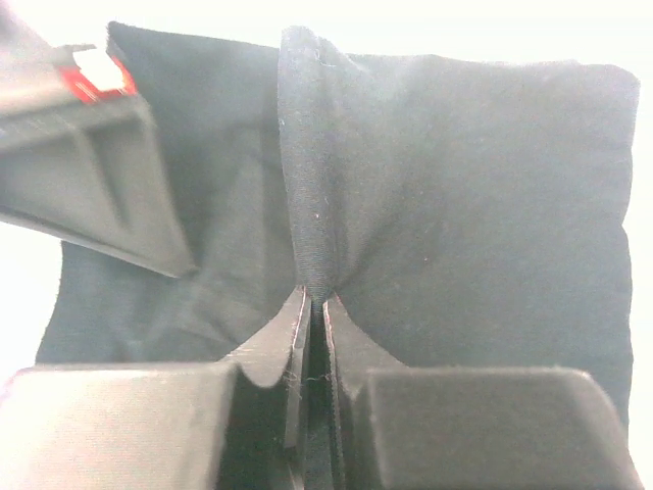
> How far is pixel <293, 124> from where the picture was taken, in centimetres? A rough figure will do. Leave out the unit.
16
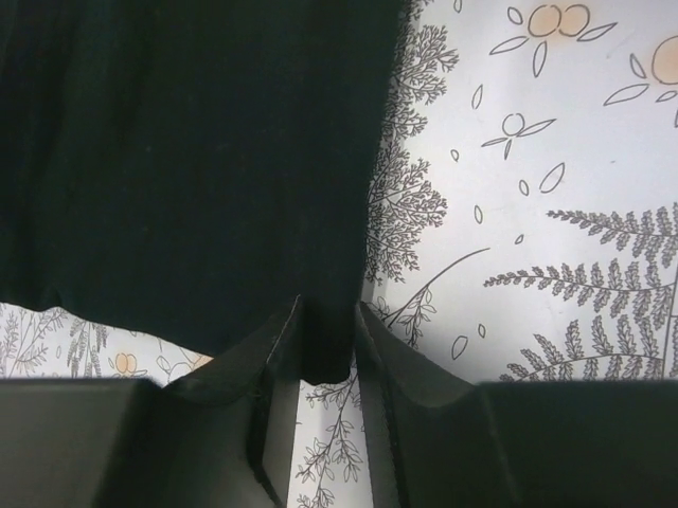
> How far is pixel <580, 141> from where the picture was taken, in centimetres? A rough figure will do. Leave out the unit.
12
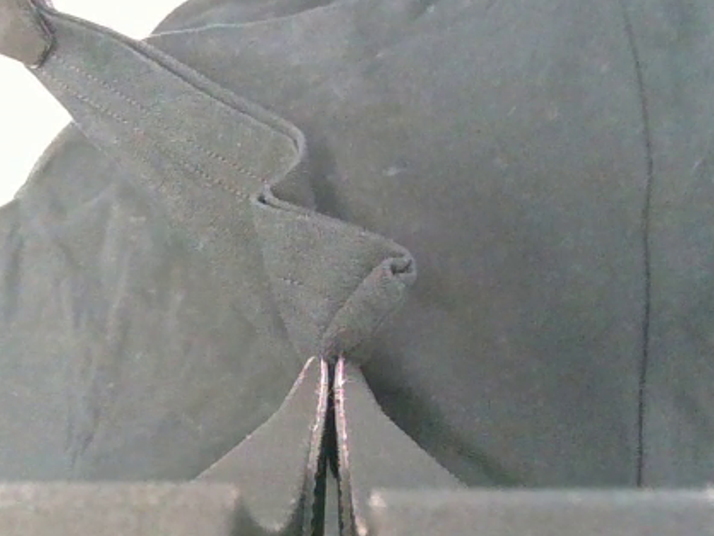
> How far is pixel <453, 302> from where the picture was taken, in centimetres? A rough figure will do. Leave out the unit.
24
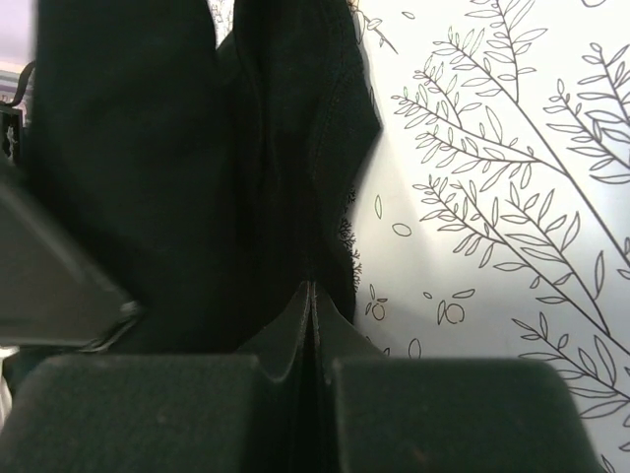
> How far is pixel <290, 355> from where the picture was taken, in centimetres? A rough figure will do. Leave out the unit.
8
